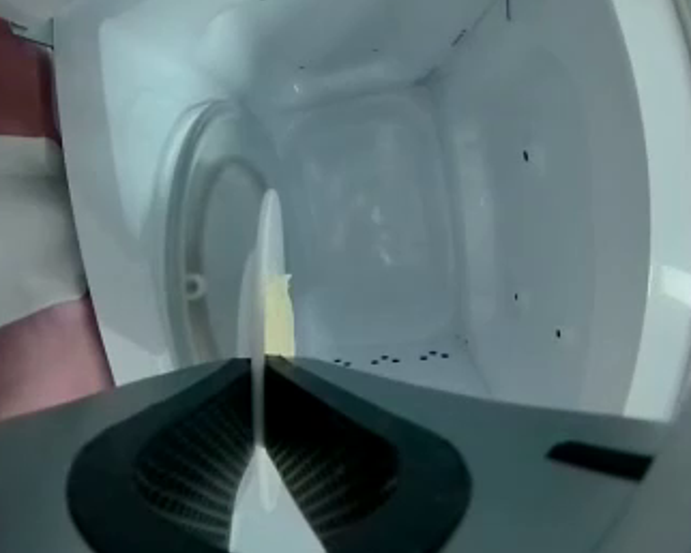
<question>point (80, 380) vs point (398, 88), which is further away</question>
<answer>The more distant is point (398, 88).</answer>
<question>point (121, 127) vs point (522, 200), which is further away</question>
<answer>The more distant is point (522, 200).</answer>
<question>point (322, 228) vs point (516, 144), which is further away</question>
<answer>The more distant is point (322, 228).</answer>
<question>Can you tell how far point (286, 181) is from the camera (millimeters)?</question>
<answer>Somewhere near 329 mm.</answer>
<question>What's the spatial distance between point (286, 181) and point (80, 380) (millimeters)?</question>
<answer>That's roughly 268 mm.</answer>
